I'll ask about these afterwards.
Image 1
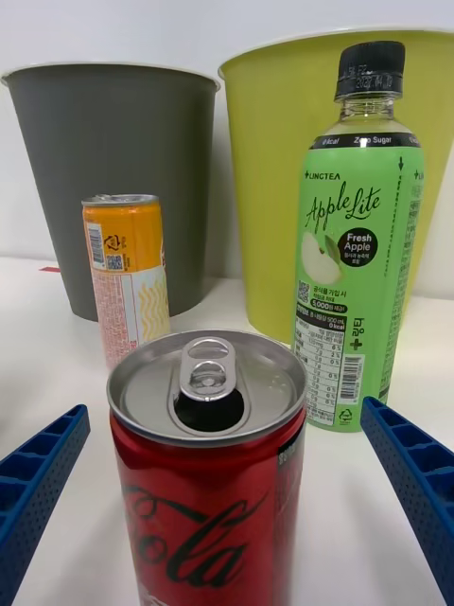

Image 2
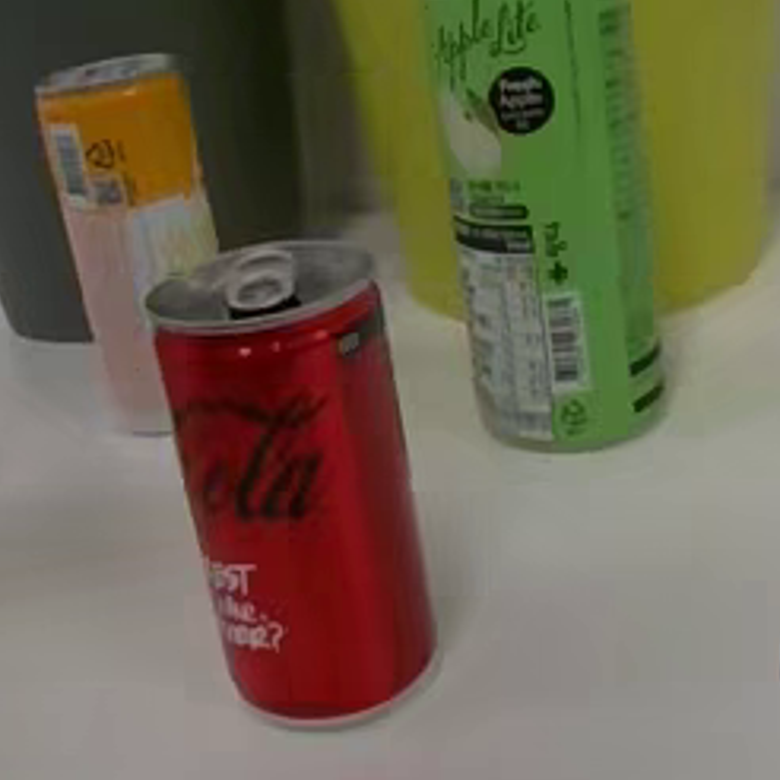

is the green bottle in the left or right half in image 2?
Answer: Right.
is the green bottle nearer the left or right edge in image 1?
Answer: Right.
